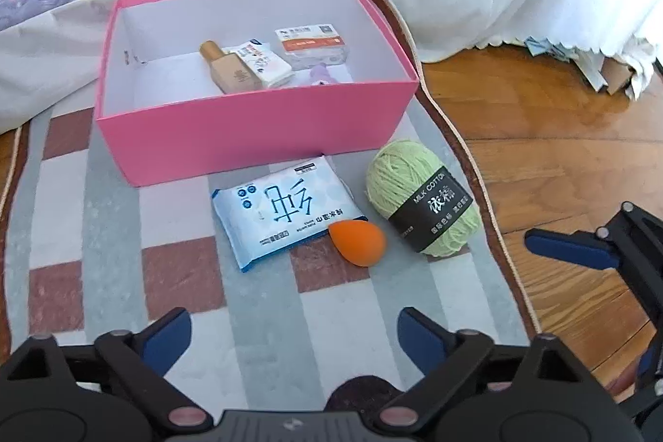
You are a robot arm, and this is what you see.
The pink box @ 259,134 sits 31.3cm from the camera.
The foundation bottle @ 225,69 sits 37.1cm from the camera.
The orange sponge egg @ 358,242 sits 30.3cm from the camera.
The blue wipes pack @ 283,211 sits 32.3cm from the camera.
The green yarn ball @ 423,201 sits 28.8cm from the camera.
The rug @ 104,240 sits 31.2cm from the camera.
